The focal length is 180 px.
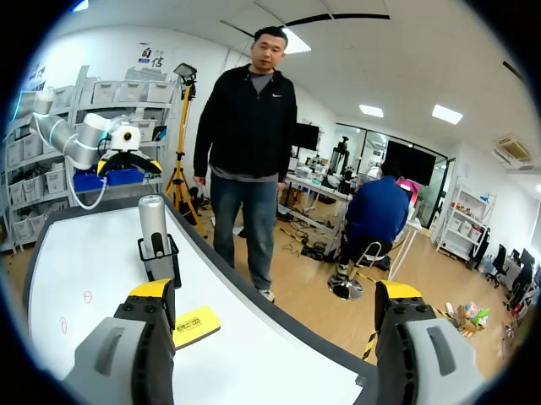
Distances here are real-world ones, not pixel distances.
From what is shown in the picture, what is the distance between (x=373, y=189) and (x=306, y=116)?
12.096ft

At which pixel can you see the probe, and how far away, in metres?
(154, 229), 0.259 metres

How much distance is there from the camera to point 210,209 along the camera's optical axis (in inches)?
99.48

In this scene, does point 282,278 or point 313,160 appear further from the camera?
point 313,160

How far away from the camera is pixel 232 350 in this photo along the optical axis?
21.8 centimetres

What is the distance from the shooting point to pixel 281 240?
214.0 centimetres

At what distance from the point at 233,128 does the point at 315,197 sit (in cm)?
315.5

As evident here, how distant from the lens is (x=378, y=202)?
111.2 centimetres

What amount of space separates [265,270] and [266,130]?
87.7cm

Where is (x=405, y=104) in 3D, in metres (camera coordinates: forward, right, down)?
(2.522, 2.741, -2.159)

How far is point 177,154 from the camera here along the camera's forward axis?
63.19 inches

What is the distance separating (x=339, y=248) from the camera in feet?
6.333

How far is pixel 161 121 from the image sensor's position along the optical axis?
1632mm

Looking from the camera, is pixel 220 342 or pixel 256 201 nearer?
pixel 220 342

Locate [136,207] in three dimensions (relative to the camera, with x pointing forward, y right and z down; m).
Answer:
(0.578, -0.576, 0.002)

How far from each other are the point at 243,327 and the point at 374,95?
4289 mm

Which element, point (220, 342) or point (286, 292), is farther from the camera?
point (286, 292)

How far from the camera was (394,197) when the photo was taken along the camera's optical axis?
108.7 cm
